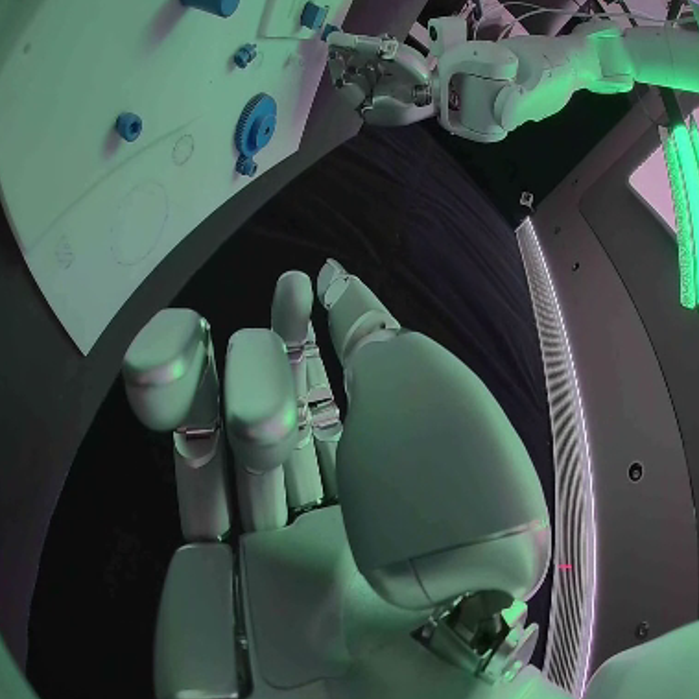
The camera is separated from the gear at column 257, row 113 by 207mm.
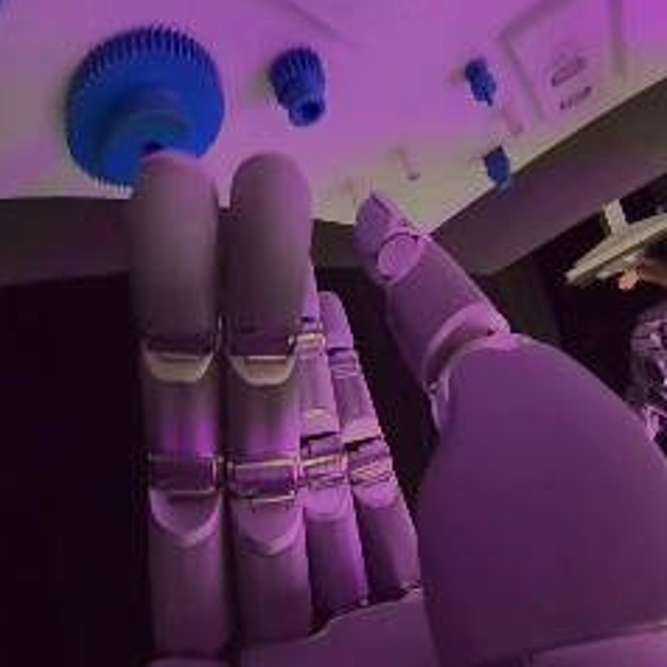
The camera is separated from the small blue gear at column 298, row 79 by 140mm.
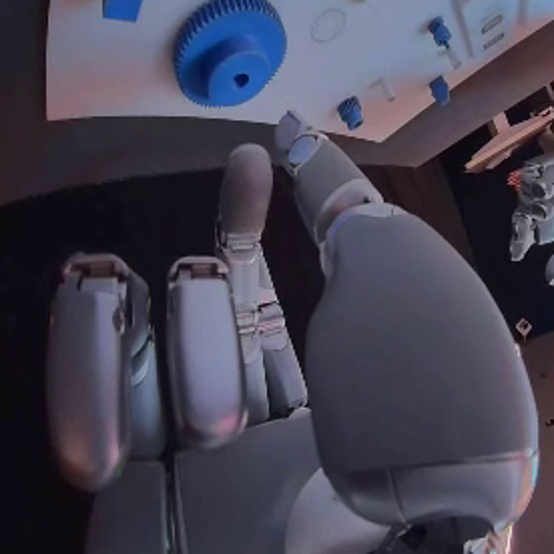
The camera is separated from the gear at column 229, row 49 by 107mm.
